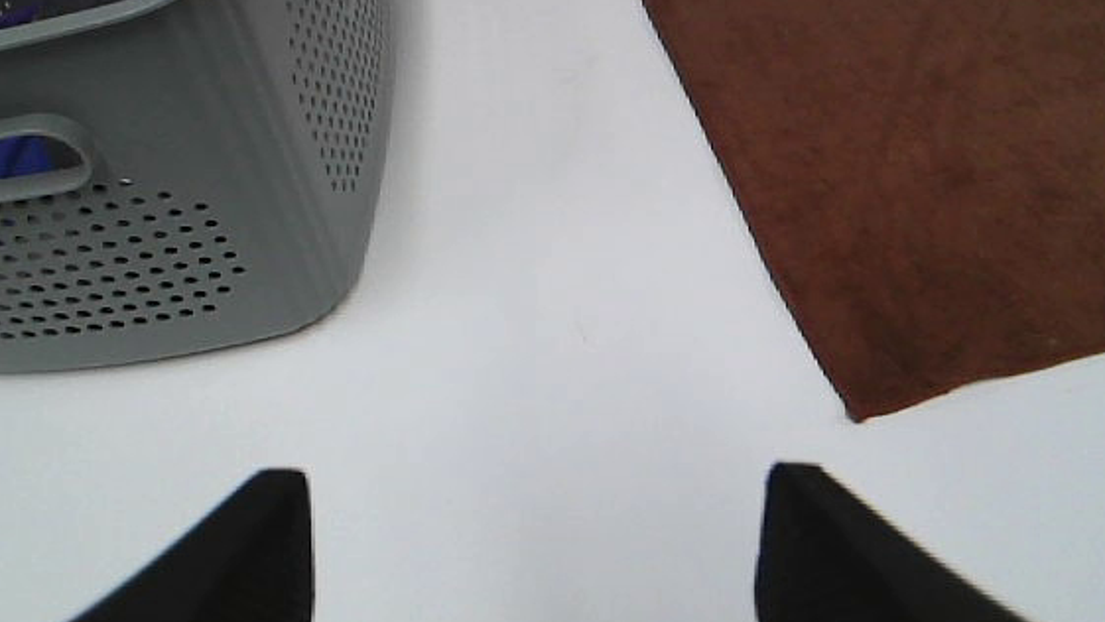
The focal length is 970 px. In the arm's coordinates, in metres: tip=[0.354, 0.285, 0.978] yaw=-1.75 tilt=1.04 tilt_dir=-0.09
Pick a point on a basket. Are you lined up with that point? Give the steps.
Basket: pixel (182, 184)
Spot straight below the gripper: below the image
Error right in the image ≈ -0.154 m
Error up in the image ≈ 0.215 m
Image right, in the arm's axes = (cos(yaw), sin(yaw)) = (cos(-1.75), sin(-1.75)) = (-0.178, -0.984)
Image up, in the arm's axes = (-sin(yaw), cos(yaw)) = (0.984, -0.178)
Move = error right × image right + error up × image up = -0.154 × (-0.178, -0.984) + 0.215 × (0.984, -0.178) = (0.239, 0.113) m
New position = tip + move = (0.354, 0.285) + (0.239, 0.113) = (0.593, 0.398) m
Length of the move = √(0.239² + 0.113²) = 0.264 m
Lined up (within 0.02 m)? 0.264 ≥ 0.02, so no
